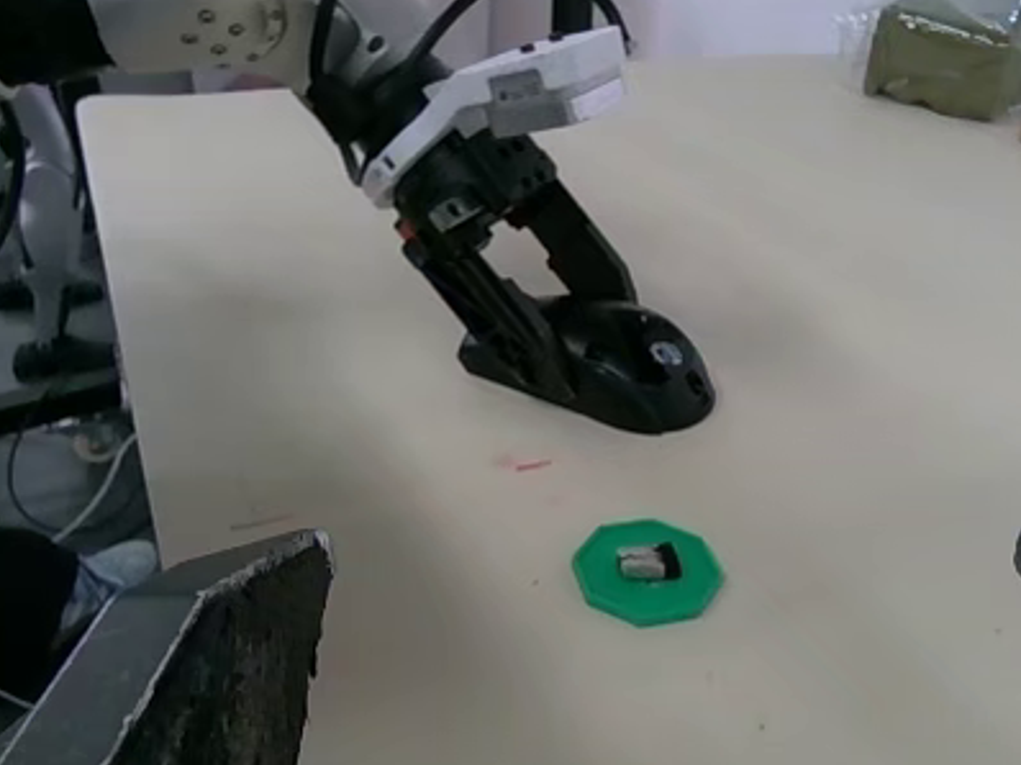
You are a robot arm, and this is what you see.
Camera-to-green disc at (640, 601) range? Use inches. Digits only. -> 12.1
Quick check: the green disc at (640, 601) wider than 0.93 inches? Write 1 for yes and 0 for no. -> 1
